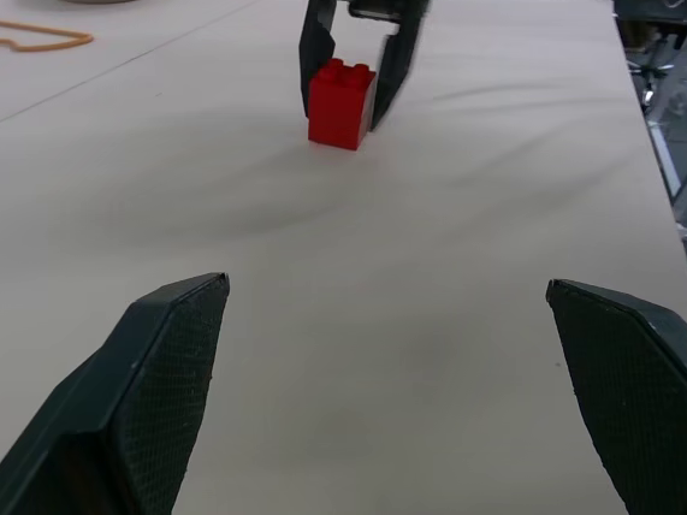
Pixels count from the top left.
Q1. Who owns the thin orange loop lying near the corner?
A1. Can't tell from the photo

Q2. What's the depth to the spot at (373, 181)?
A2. 26.8 centimeters

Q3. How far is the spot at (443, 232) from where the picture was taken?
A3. 23.2 centimeters

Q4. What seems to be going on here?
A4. Grippers handling a toy brick

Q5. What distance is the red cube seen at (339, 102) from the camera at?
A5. 28.0 centimeters

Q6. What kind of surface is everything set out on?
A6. It's a smooth, plain whitish tabletop with a faint seam across it.

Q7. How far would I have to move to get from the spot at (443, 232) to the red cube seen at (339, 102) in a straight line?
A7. 10.5 centimeters

